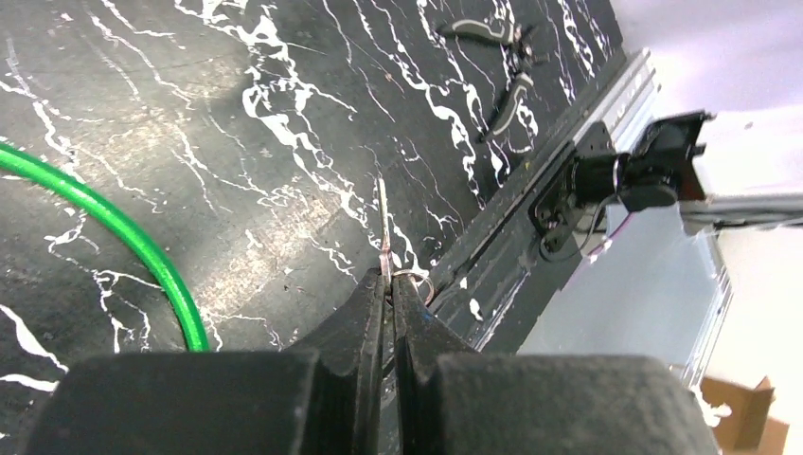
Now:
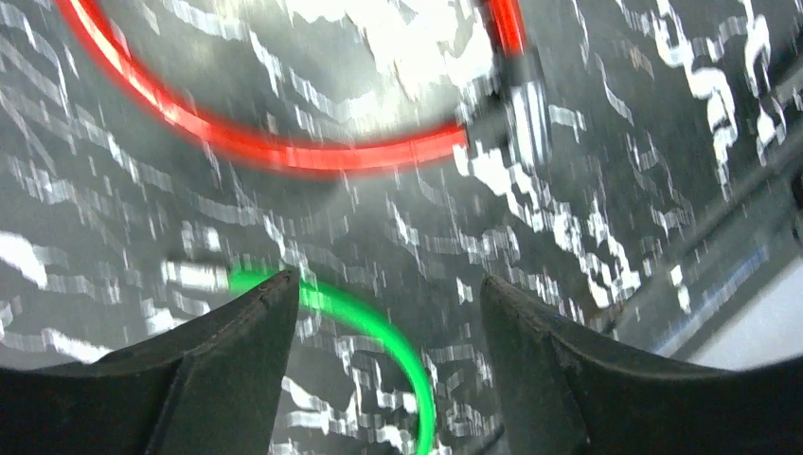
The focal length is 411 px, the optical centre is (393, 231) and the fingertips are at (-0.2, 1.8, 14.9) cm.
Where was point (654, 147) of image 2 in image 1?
[416, 149]
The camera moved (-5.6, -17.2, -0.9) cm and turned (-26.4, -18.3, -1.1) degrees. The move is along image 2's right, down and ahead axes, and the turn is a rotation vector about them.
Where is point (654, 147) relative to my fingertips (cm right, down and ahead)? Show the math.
In image 1: (416, 149)
Lens distortion: small
Without the rotation = (416, 149) rotated by (26.4, 18.3, 1.1) degrees = (587, -105)
Disparity in y = -105 − 147 = -252 px
Pixels from centre = -105 − 231 = -336 px
Depth = (focal length × move down − pixels from centre × move ahead) ÷ disparity = (411 × (-17.2) − (-336) × (-0.9)) ÷ (-252) = (-7069.2 − 302.4) ÷ (-252) = -7371.6 ÷ (-252) = 29.3 cm
Right of the camera ≈ 18.9 cm
Down from the camera ≈ -6.0 cm
From the fingertips = (right, down, depth) − fingertips = (18.9, -6.0, 29.3) − (-0.2, 1.8, 14.9) = (19.1, -7.8, 14.4) cm
Between the fingers? no
